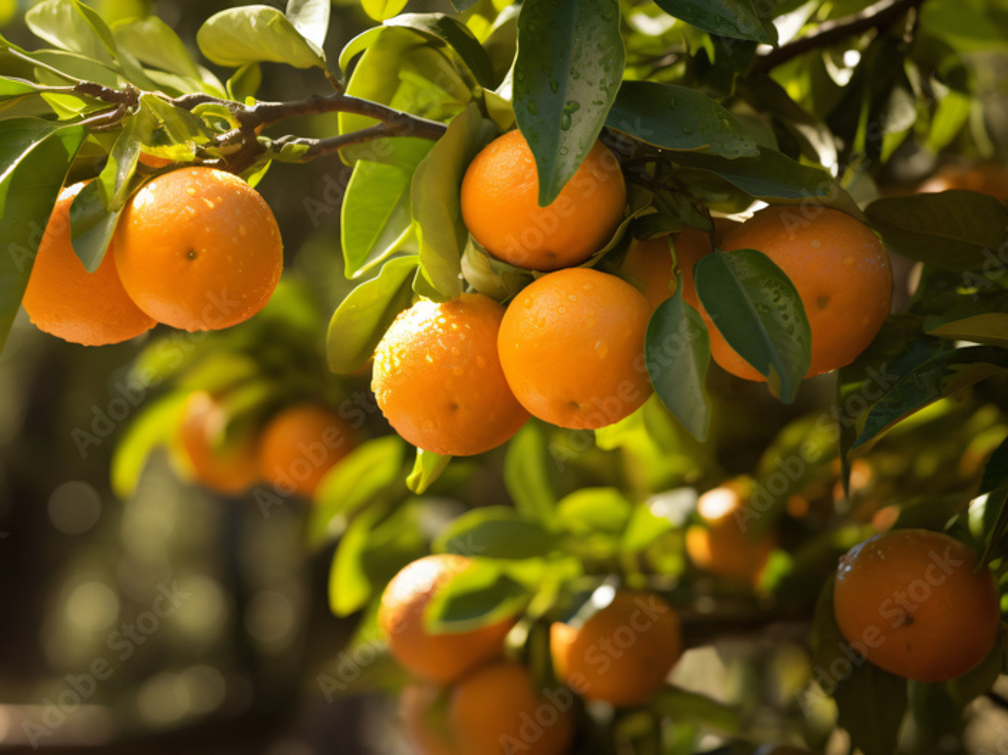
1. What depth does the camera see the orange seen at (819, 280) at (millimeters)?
529 millimeters
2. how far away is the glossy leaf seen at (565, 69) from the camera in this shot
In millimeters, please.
496 millimeters
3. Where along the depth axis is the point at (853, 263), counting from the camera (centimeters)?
53.5 centimeters
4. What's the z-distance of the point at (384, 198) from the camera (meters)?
0.623 meters
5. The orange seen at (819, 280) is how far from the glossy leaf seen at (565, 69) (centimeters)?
14.2 centimeters
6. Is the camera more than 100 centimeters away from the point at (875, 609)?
Nope
